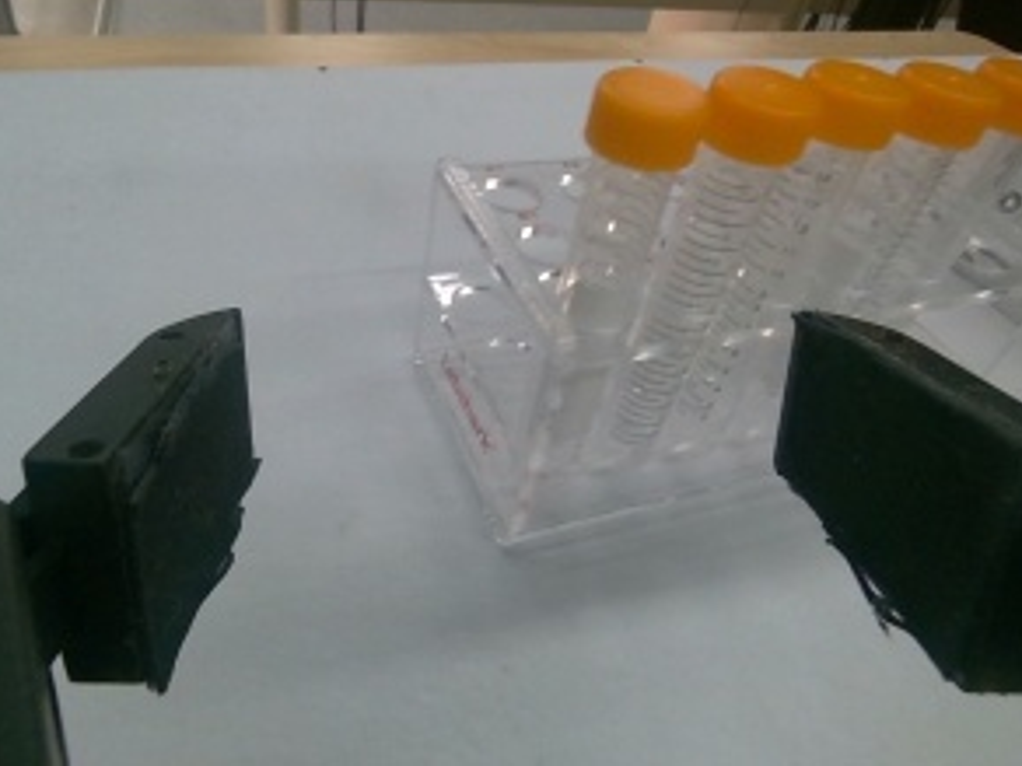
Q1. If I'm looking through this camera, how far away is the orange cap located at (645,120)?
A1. About 13.2 cm.

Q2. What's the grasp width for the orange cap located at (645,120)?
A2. About 2.0 cm.

